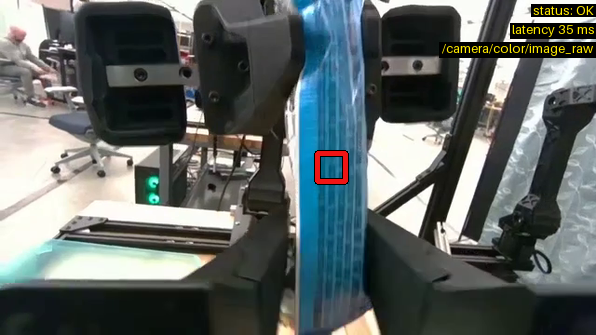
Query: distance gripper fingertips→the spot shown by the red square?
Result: 3.4 centimeters.
